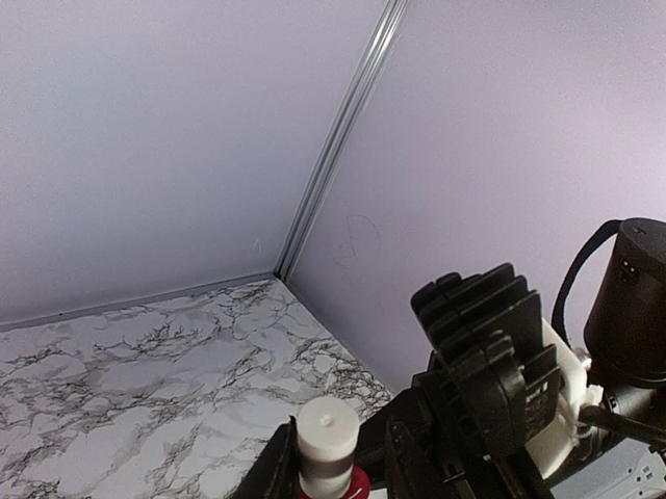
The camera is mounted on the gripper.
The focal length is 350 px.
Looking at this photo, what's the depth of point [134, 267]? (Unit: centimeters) about 58.4 centimeters
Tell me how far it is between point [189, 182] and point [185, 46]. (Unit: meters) about 0.238 meters
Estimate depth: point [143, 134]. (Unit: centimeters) about 45.9 centimeters
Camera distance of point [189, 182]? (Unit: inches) about 22.5 inches
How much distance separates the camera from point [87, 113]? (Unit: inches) about 14.8 inches
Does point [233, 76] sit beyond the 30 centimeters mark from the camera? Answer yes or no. yes
